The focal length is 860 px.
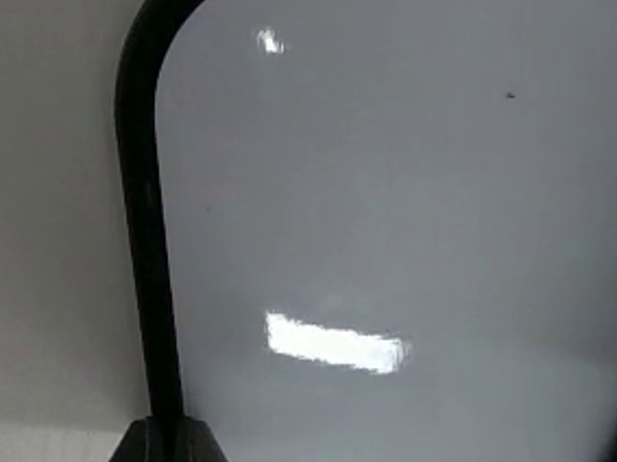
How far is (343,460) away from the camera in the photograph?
155mm

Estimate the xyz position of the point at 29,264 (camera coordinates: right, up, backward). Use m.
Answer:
(-0.045, -0.005, -0.131)

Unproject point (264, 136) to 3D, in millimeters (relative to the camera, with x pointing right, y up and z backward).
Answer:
(-7, 14, -132)

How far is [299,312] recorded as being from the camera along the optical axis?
0.14 metres

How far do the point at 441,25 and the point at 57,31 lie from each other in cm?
5.5

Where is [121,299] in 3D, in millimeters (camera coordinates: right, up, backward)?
(-31, -11, -137)

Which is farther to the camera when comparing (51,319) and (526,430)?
(526,430)

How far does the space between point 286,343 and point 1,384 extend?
5.0 cm

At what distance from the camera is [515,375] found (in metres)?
0.15

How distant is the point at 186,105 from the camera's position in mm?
128

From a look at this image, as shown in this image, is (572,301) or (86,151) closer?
(86,151)

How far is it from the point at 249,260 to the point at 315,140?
2.2 centimetres

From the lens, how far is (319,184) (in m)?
0.14

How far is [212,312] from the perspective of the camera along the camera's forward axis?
0.14 metres

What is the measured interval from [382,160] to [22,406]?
0.240 feet

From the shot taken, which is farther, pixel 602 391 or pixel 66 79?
pixel 602 391

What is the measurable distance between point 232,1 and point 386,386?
0.231ft

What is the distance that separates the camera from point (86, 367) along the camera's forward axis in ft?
0.46

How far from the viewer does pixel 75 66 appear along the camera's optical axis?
4.83 inches

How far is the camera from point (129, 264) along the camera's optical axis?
0.443 ft
